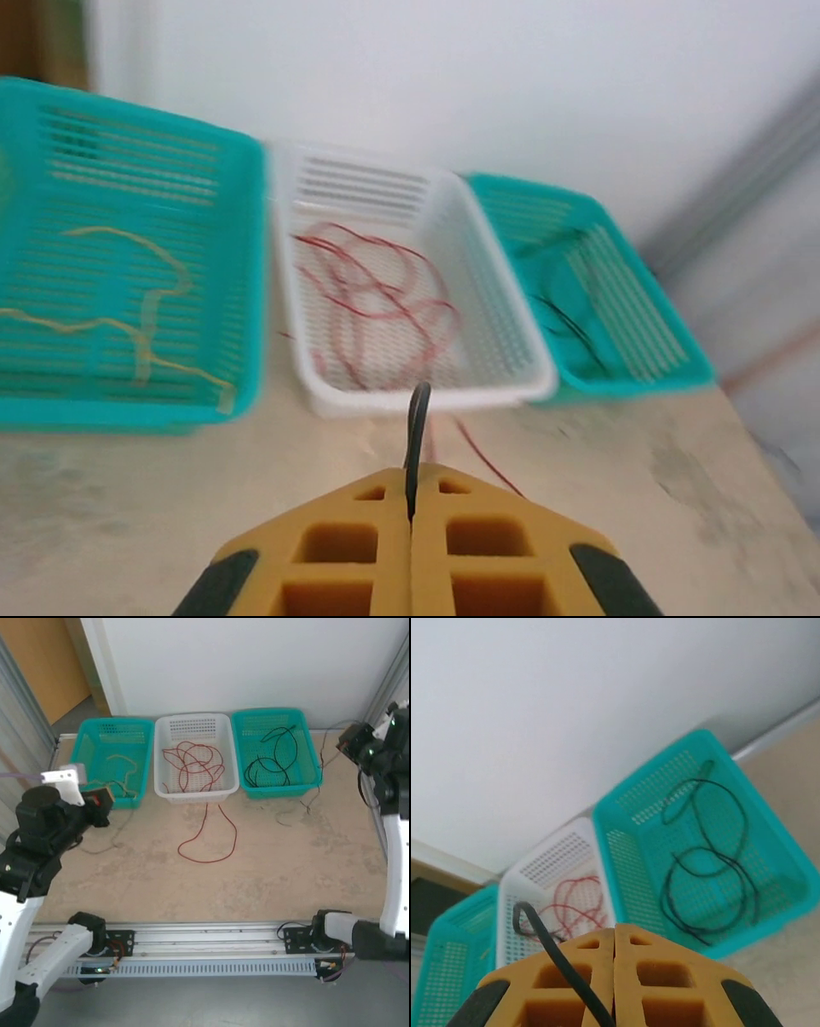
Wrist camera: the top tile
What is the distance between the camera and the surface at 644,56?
0.682 m
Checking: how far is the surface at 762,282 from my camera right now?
0.823 m
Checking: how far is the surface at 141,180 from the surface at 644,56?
0.670 m
